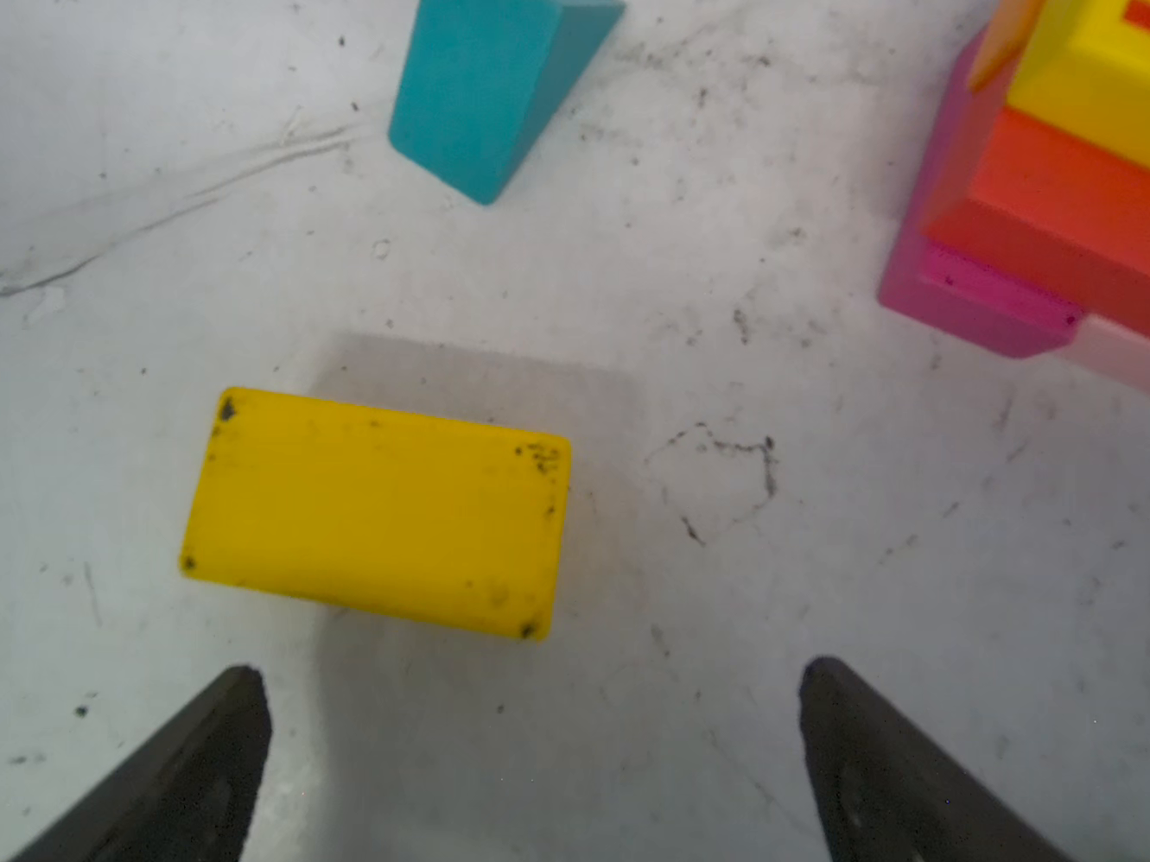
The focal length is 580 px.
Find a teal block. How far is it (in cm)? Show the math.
Pixel: (516, 23)
Endpoints: (416, 17), (558, 107)
Apparent size = √((558 - 416)² + (107 - 17)²) = 168 px
True size ≈ 3.3 cm
Depth = focal length × true size / apparent size = 580 × 3.3 / 168 = 11.4 cm
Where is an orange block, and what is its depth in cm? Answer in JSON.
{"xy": [1040, 204], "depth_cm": 9.3}
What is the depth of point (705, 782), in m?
0.105
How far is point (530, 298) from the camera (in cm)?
12.6
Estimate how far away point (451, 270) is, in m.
0.128
